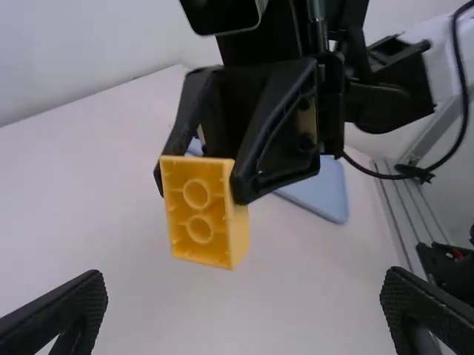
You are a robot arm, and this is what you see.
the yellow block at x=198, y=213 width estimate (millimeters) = 35
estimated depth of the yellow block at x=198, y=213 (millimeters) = 121
